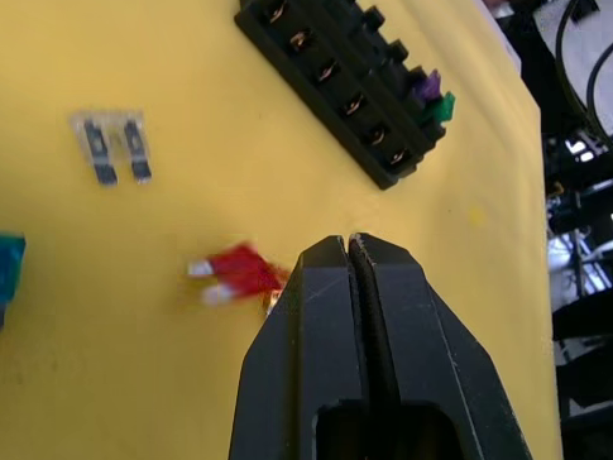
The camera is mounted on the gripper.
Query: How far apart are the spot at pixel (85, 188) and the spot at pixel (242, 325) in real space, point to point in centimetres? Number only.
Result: 5.3
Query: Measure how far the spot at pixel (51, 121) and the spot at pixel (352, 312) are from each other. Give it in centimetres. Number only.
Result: 9.5
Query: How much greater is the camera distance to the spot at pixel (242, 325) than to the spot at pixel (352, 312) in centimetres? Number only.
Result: 6.5
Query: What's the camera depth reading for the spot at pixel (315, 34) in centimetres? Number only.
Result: 19.1
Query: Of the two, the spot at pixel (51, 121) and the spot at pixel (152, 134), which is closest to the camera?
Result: spot at pixel (51, 121)
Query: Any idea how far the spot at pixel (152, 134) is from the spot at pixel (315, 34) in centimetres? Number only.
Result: 8.4
